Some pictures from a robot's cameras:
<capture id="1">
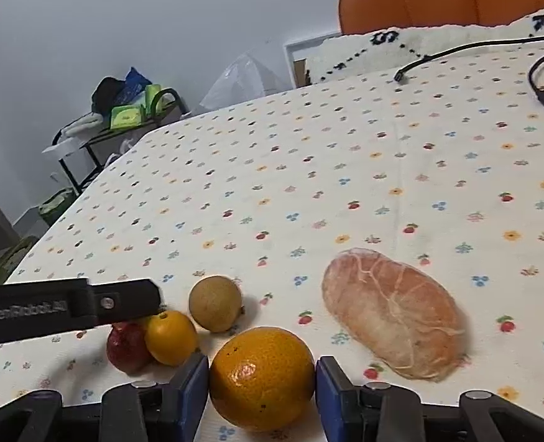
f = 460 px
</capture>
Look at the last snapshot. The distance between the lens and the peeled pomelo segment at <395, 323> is 6.6 in.
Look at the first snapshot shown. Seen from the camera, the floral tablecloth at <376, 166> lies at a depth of 11.5 in.
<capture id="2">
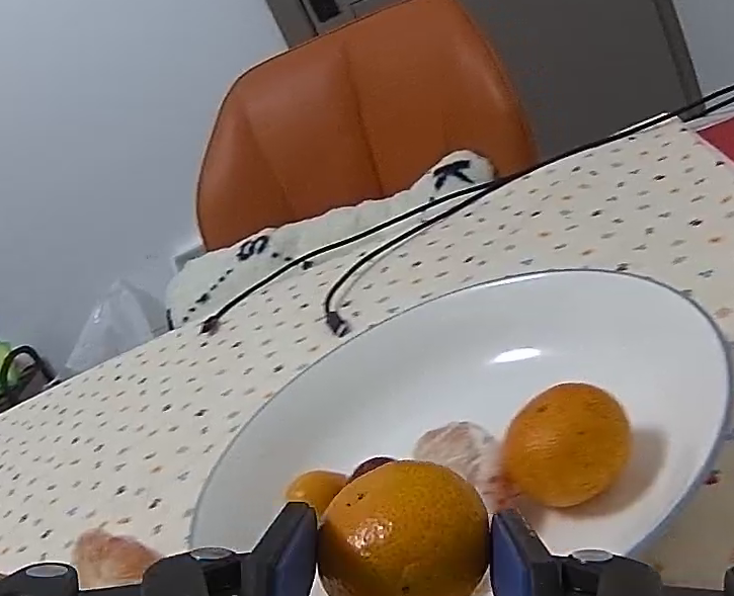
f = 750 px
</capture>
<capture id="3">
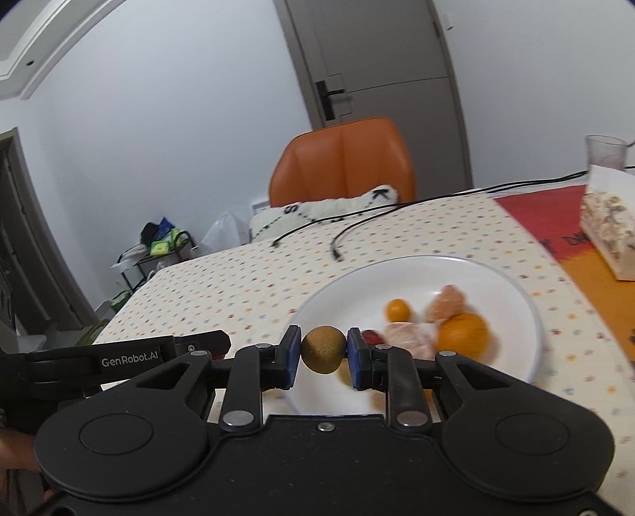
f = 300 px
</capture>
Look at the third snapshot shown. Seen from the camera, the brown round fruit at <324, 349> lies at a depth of 4.9 in.
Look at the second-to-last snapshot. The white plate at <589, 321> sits 11.9 in from the camera.
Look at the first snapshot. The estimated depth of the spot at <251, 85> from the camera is 60.1 in.
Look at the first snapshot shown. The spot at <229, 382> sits 5.0 in from the camera.
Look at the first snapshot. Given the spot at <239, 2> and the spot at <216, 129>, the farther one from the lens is the spot at <239, 2>.
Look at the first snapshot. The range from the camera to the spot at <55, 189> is 94.6 in.
